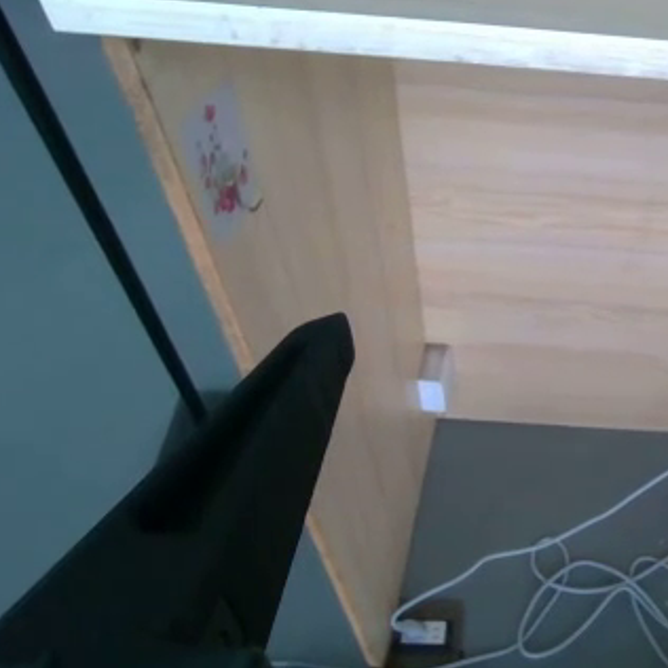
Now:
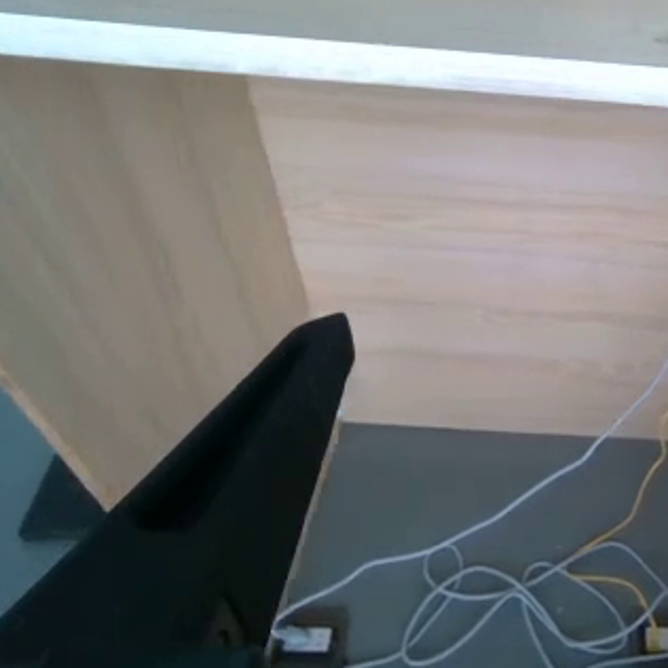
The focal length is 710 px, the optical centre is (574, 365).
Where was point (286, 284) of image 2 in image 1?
[409, 281]
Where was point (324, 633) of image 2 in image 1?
[439, 626]
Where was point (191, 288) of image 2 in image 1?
[358, 284]
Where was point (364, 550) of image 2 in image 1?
[471, 545]
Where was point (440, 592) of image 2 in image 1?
[550, 586]
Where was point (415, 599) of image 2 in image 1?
[526, 592]
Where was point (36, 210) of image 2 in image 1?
[277, 206]
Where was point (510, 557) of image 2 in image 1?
[614, 551]
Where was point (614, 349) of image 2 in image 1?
out of view
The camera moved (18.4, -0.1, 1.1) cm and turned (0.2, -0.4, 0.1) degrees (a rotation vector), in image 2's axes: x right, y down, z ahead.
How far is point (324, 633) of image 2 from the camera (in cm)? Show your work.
Match in image 1: (439, 626)
Lens distortion: small
Corrected for the turn = (439, 626) rotated by (-0.2, 0.4, -0.1) degrees = (444, 629)
Parallax in x = 444 - 324 = 120 px
Pixels from centre = 444 - 574 = -130 px
Depth = (focal length * move right - pixels from centre * move ahead) / parallax = (710 * 18.4 - (-130) * 1.1) / 120 = (13064 - (-143)) / 120 = 13207 / 120 = 110.1 cm
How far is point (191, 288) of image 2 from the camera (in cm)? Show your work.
Match in image 1: (358, 284)
Lens distortion: small
Corrected for the turn = (358, 284) rotated by (-0.2, 0.4, -0.1) degrees = (363, 287)
Parallax in x = 363 - 191 = 172 px
Pixels from centre = 363 - 574 = -211 px
Depth = (focal length * move right - pixels from centre * move ahead) / parallax = (710 * 18.4 - (-211) * 1.1) / 172 = (13064 - (-232.1)) / 172 = 13296.1 / 172 = 77.3 cm
